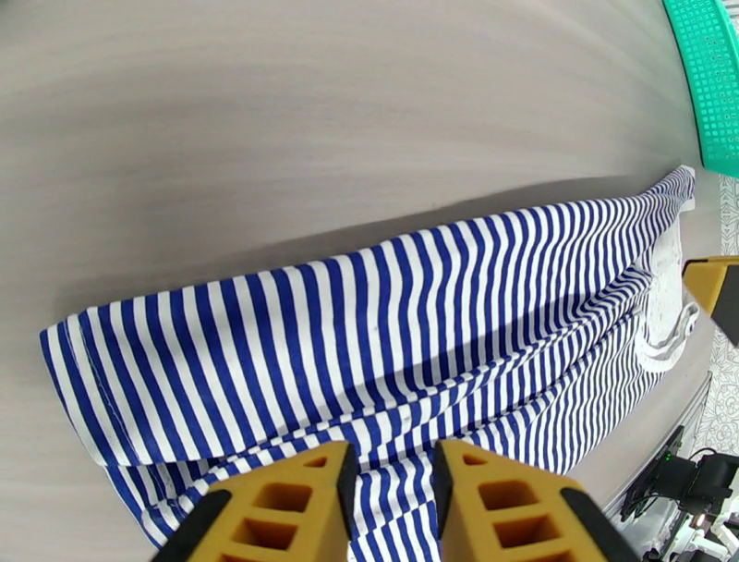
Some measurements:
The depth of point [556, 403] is 22cm.
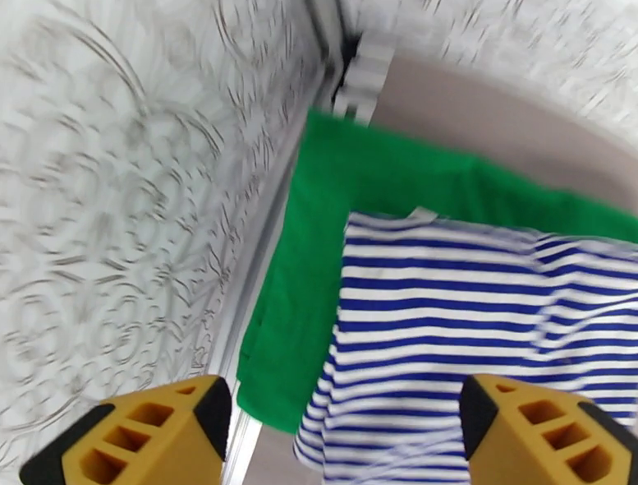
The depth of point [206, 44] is 15cm.
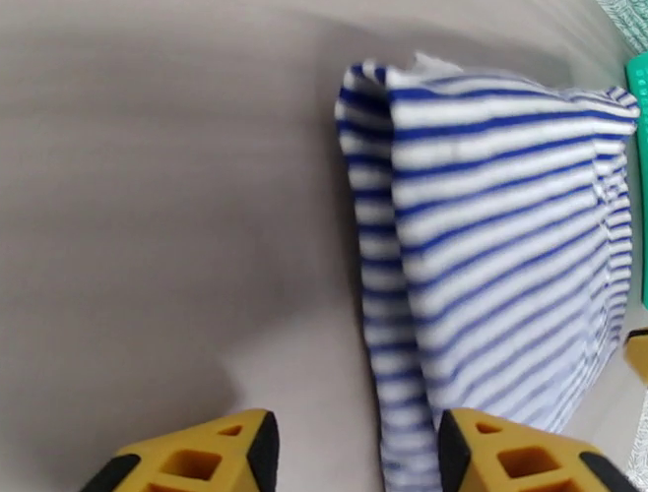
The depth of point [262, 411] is 9cm.
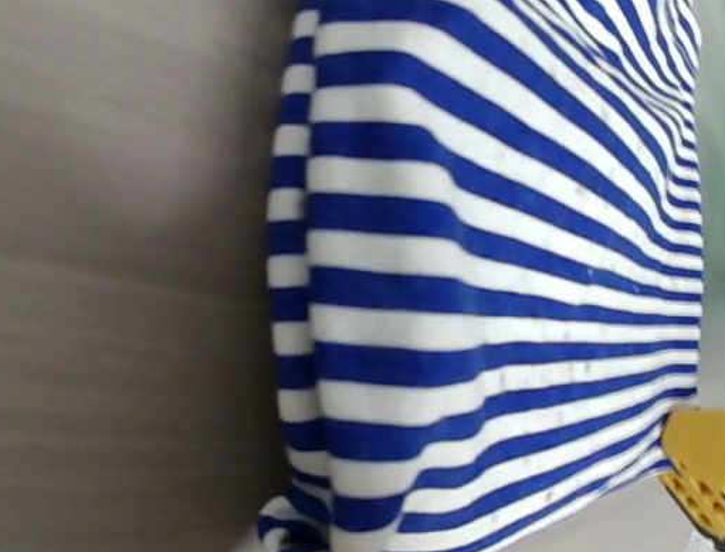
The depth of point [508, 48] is 10cm.
